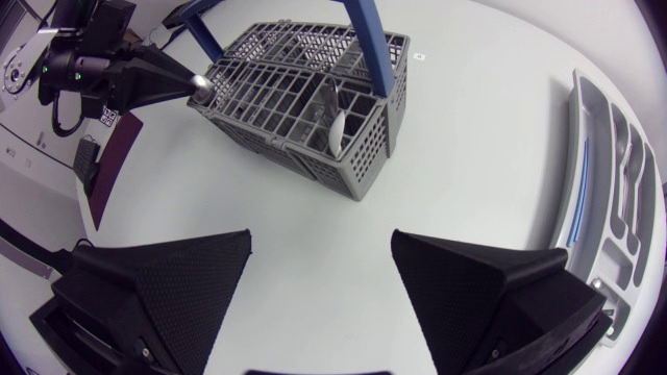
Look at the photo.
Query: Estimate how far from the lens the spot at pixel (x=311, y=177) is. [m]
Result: About 0.280 m.
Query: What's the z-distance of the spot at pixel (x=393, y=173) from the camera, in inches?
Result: Estimated at 10.6 in.
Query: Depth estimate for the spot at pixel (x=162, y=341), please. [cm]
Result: 4.0 cm.
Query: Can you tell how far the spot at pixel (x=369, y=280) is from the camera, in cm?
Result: Around 23.5 cm.
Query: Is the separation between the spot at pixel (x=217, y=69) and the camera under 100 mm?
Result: No.
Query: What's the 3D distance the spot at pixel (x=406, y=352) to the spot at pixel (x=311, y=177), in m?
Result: Best guess: 0.234 m.
